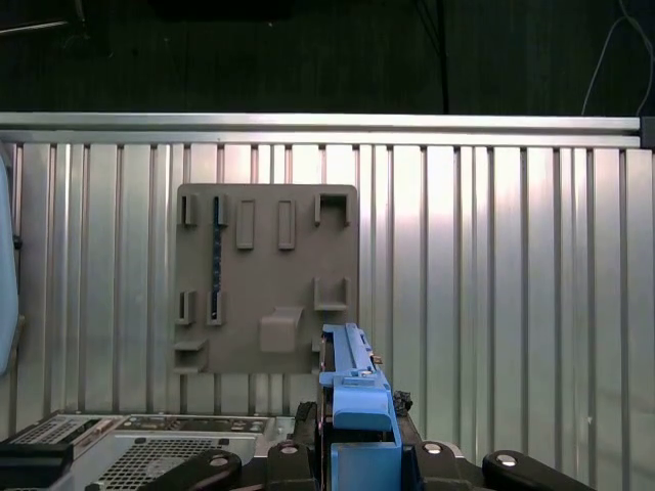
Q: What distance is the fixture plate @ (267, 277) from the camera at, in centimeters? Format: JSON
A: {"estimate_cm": 45.7}
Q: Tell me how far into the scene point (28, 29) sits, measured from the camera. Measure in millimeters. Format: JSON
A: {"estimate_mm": 1146}
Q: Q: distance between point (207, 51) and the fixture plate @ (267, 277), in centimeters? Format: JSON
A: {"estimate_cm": 112.7}
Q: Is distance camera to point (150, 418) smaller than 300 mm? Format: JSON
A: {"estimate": false}
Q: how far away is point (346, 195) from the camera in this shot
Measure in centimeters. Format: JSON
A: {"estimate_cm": 43.4}
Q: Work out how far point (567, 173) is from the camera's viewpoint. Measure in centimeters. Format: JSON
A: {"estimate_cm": 47.5}
